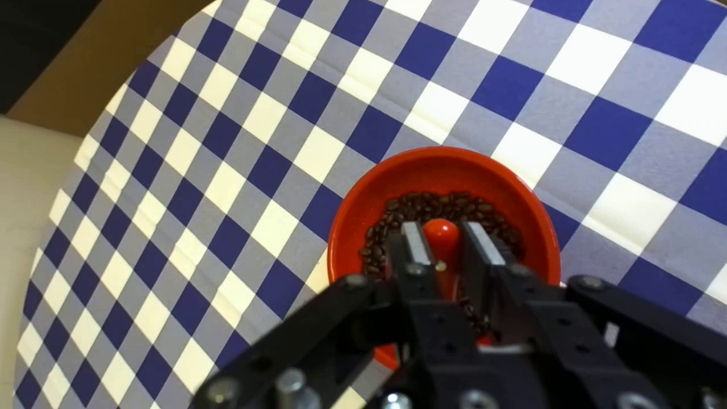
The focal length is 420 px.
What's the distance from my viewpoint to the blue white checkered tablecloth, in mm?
460 mm
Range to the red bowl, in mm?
324 mm
